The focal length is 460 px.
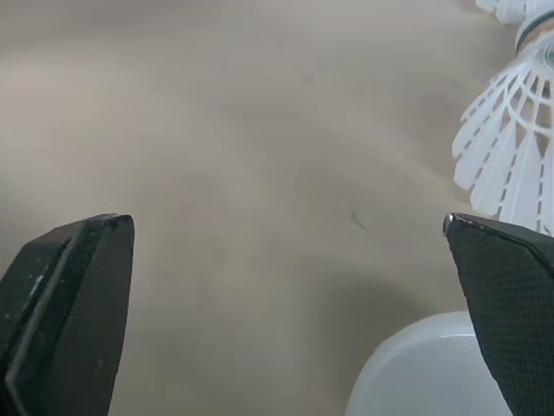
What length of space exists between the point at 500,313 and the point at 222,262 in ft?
0.270

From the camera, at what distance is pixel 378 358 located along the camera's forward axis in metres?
0.123

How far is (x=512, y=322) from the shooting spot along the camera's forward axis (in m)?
0.080

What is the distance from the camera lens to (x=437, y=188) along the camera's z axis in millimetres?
155

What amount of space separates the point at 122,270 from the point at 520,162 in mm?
133

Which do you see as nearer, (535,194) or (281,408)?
(281,408)

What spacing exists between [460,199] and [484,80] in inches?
2.14

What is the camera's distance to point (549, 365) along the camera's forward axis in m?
0.071

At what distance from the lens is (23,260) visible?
0.219 feet

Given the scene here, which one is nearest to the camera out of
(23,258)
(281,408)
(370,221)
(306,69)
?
(23,258)

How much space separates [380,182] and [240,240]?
51 millimetres

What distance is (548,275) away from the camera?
0.071 metres

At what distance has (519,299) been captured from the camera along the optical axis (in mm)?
78

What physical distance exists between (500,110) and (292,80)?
0.253 ft

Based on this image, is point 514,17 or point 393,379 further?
point 514,17

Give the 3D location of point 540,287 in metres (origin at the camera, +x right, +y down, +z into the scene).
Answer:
(0.040, 0.012, 0.073)

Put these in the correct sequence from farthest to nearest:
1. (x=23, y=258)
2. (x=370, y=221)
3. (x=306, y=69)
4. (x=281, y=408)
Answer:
(x=306, y=69)
(x=370, y=221)
(x=281, y=408)
(x=23, y=258)

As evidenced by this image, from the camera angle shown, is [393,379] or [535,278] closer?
[535,278]

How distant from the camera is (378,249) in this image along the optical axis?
0.143 meters

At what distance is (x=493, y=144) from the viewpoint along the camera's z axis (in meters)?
0.161

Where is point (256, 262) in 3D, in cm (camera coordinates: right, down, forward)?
(-0.6, 1.7, 14.4)

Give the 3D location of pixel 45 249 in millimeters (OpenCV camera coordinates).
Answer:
(-36, 6, 69)

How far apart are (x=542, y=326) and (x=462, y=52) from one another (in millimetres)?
142
